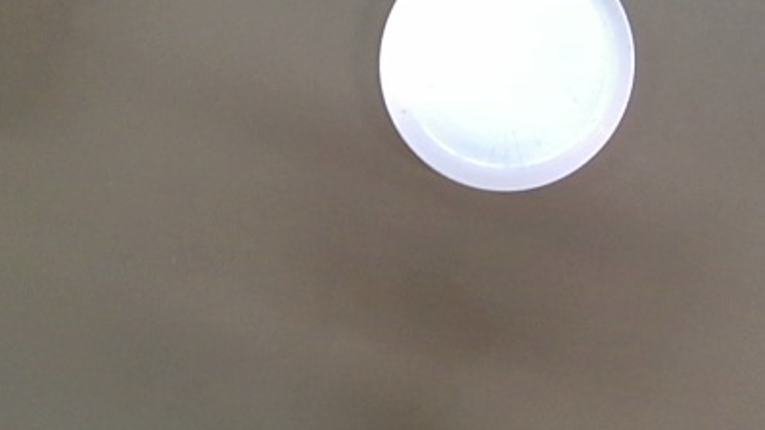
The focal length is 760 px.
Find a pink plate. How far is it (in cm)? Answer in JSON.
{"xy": [505, 61], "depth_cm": 56.1}
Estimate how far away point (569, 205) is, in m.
0.59
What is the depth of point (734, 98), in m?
0.57
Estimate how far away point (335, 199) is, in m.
0.60
